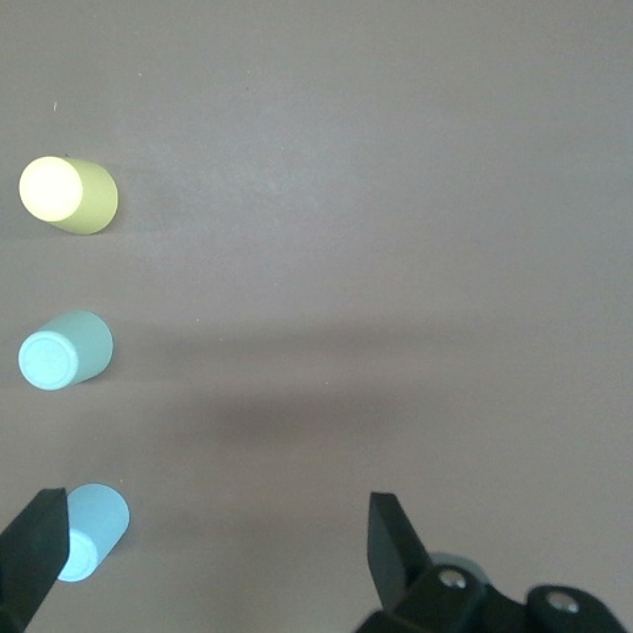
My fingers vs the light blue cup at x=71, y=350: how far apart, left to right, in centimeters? About 15.6 centimeters to the left.
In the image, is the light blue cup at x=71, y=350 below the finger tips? No.
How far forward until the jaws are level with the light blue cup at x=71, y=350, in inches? The light blue cup at x=71, y=350 is 12.0 inches ahead.
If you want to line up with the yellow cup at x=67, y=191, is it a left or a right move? Confirmed: left.
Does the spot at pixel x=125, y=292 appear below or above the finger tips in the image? The spot at pixel x=125, y=292 appears above the finger tips in the image.
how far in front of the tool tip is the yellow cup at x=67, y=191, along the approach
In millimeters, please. 303 millimeters.
